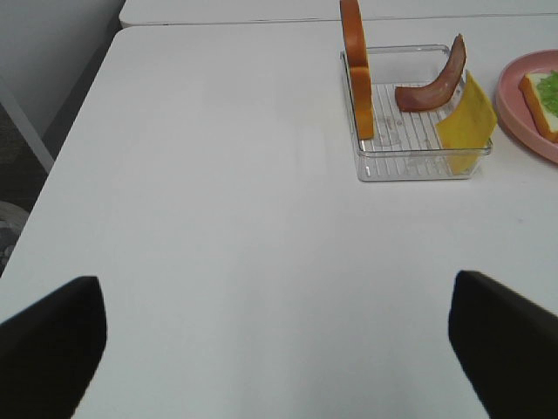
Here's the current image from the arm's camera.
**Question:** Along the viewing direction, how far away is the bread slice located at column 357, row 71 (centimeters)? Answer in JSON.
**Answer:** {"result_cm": 44.3}

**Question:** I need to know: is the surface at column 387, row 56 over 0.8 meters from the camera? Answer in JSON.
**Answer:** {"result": false}

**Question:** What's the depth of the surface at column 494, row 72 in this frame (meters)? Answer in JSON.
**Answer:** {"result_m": 0.590}

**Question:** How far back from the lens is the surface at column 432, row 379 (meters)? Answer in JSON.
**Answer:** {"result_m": 0.334}

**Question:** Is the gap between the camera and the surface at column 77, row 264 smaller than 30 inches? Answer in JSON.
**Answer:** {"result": true}

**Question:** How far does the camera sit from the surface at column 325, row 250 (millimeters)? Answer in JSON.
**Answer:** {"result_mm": 414}

